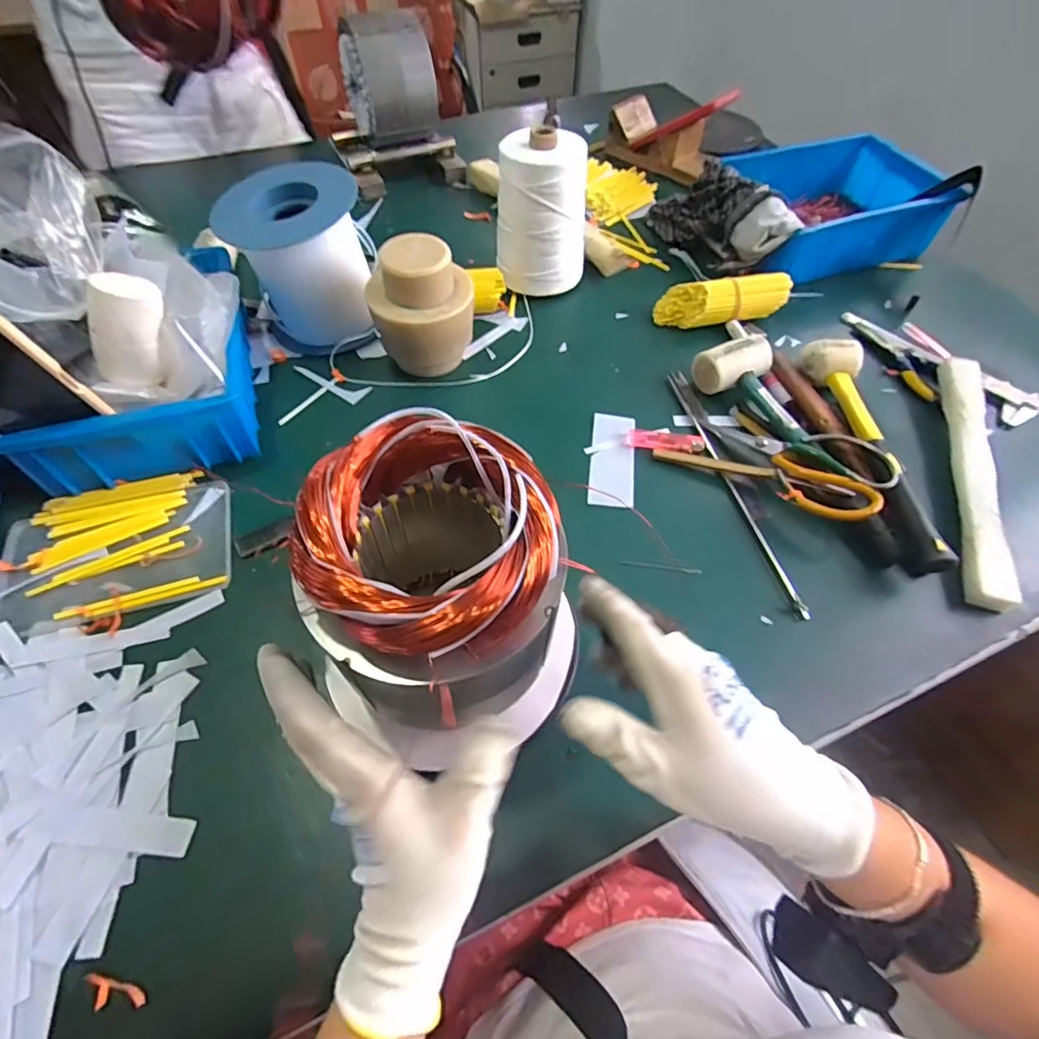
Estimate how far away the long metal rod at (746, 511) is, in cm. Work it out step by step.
Edges: (675, 371), (809, 615)
Physical size ≈ 28.0 cm
Size in the image = √((809 - 675)² + (615 - 371)²) = 278 px
Focal length ≈ 530 px
Distance = focal length · physical size / size in the image = 530 · 28.0 / 278 = 53.4 cm
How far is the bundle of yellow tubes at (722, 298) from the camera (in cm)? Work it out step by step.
Edges: (652, 311), (791, 292)
Physical size ≈ 17.4 cm
Size in the image = √((791 - 652)² + (311 - 292)²) = 140 px
Distance = focal length · physical size / size in the image = 530 · 17.4 / 140 = 65.9 cm
